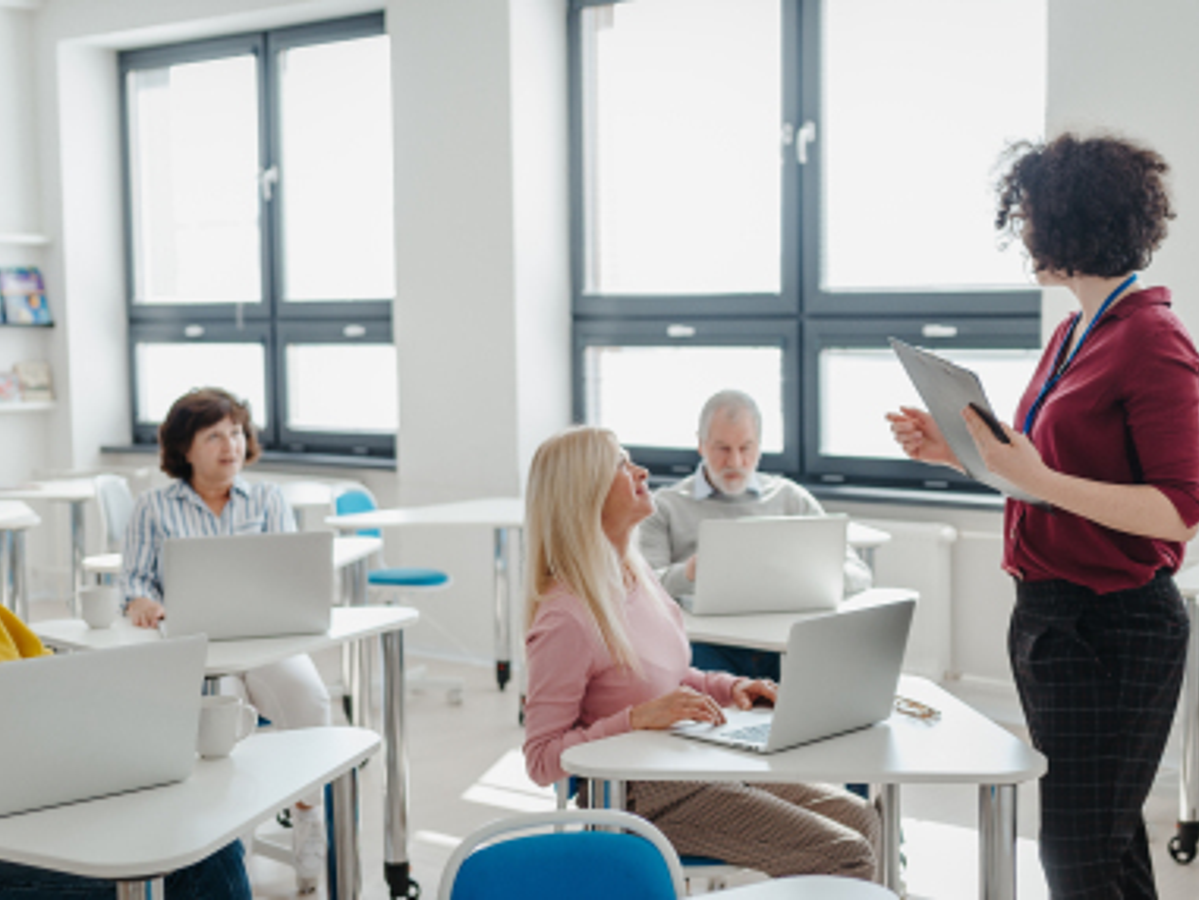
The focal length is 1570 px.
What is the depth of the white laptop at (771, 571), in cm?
345.5
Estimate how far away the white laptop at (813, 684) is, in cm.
238.3
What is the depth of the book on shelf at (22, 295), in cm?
741.4
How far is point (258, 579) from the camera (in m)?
3.213
